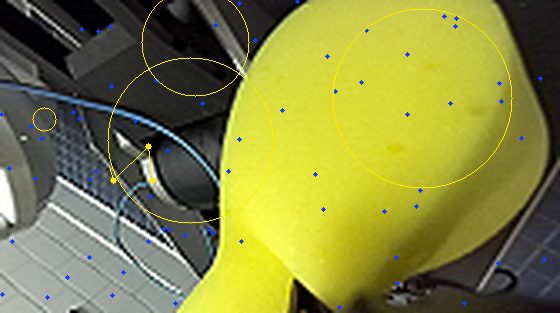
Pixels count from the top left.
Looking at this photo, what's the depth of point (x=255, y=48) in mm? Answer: approximately 206 mm
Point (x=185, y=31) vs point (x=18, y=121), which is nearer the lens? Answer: point (x=185, y=31)
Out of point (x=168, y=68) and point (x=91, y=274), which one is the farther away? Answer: point (x=91, y=274)
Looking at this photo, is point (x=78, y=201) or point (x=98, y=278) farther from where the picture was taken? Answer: point (x=78, y=201)
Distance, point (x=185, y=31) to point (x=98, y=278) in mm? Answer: approximately 922 mm
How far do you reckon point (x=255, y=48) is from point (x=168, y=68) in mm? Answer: approximately 61 mm
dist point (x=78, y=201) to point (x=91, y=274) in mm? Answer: approximately 325 mm
